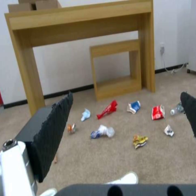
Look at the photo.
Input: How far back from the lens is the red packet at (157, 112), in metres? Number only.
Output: 1.086
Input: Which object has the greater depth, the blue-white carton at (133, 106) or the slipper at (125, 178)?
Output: blue-white carton
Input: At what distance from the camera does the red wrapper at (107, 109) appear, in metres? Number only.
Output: 1.233
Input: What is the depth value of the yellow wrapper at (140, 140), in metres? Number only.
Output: 0.853
